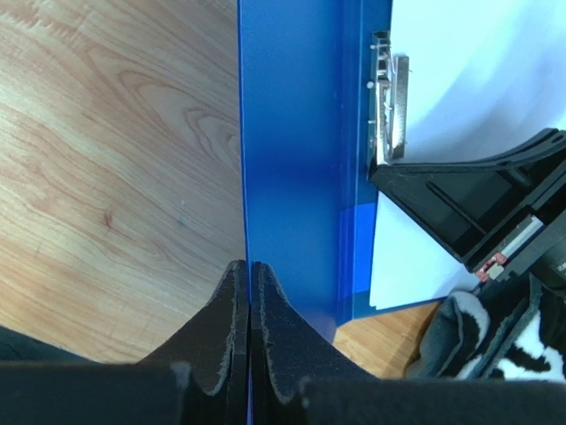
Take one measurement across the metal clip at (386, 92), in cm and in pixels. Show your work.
Actual span ~ 8.3 cm
Endpoints: (383, 165), (389, 38)
Span in the image = sqrt((389 - 383)**2 + (165 - 38)**2) = 127 px
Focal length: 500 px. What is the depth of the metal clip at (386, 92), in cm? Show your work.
Distance = focal length * actual span / span in the image = 500 * 8.3 / 127 = 32.7 cm
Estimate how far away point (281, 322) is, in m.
0.096
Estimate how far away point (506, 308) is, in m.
0.395
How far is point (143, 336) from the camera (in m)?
0.329
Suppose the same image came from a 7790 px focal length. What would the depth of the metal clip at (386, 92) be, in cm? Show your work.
Distance = focal length * actual span / span in the image = 7790 * 8.3 / 127 = 509.1 cm
